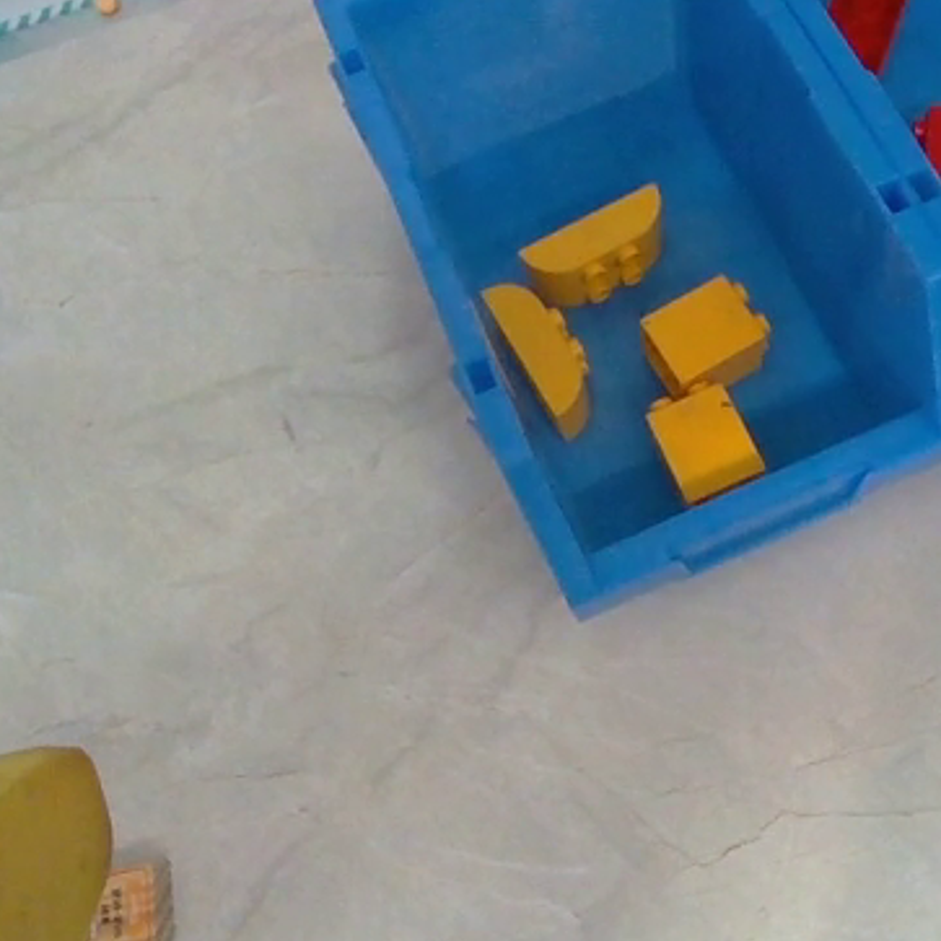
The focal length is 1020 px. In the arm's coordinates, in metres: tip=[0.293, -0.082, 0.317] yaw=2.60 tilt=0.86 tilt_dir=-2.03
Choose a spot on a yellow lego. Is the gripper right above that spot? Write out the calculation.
Yellow lego: pixel (698, 431)
Where the gripper would land: (672, 834)
Offset right in the picture ≈ 0.016 m
Offset up in the picture ≈ 0.139 m
Picture right, in the arm's axes = (cos(yaw), sin(yaw)) = (cos(2.60), sin(2.60)) = (-0.857, 0.516)
Picture up, in the arm's axes = (-sin(yaw), cos(yaw)) = (-0.516, -0.857)
Move = offset right · picture right + offset up · picture up = 0.016 · (-0.857, 0.516) + 0.139 · (-0.516, -0.857) = (-0.085, -0.111) m
Goal = tip + move = (0.293, -0.082) + (-0.085, -0.111) = (0.208, -0.193) m
Distance to move = √((-0.085)² + (-0.111)²) = 0.140 m
Lined up (within 0.02 m)? 0.140 ≥ 0.02, so no
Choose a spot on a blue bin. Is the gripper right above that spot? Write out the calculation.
Blue bin: pixel (594, 47)
Where the gripper would land: (672, 834)
Offset right in the picture ≈ -0.018 m
Offset up in the picture ≈ 0.316 m
Picture right, in the arm's axes = (cos(yaw), sin(yaw)) = (cos(2.60), sin(2.60)) = (-0.857, 0.516)
Picture up, in the arm's axes = (-sin(yaw), cos(yaw)) = (-0.516, -0.857)
Move = offset right · picture right + offset up · picture up = -0.018 · (-0.857, 0.516) + 0.316 · (-0.516, -0.857) = (-0.148, -0.280) m
Goal = tip + move = (0.293, -0.082) + (-0.148, -0.280) = (0.145, -0.362) m
Distance to move = √((-0.148)² + (-0.280)²) = 0.317 m
Lined up (within 0.02 m)? 0.317 ≥ 0.02, so no
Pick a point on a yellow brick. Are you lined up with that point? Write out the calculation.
Yellow brick: pixel (706, 335)
Where the gripper would land: (672, 834)
Offset right in the picture ≈ 0.022 m
Offset up in the picture ≈ 0.179 m
Picture right, in the arm's axes = (cos(yaw), sin(yaw)) = (cos(2.60), sin(2.60)) = (-0.857, 0.516)
Picture up, in the arm's axes = (-sin(yaw), cos(yaw)) = (-0.516, -0.857)
Move = offset right · picture right + offset up · picture up = 0.022 · (-0.857, 0.516) + 0.179 · (-0.516, -0.857) = (-0.111, -0.142) m
Goal = tip + move = (0.293, -0.082) + (-0.111, -0.142) = (0.182, -0.224) m
Distance to move = √((-0.111)² + (-0.142)²) = 0.180 m
Lined up (within 0.02 m)? 0.180 ≥ 0.02, so no
